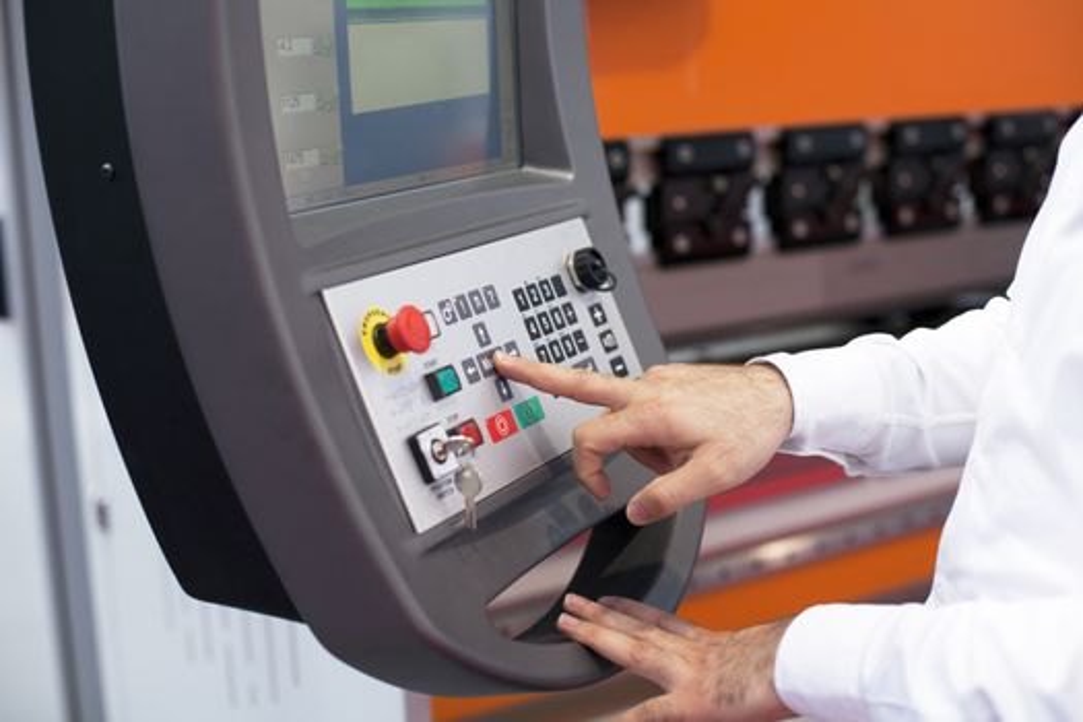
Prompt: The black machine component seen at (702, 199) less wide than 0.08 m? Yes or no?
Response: no

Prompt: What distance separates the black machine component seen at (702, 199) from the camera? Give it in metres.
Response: approximately 2.46 m

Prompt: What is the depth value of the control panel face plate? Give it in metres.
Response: approximately 1.35 m

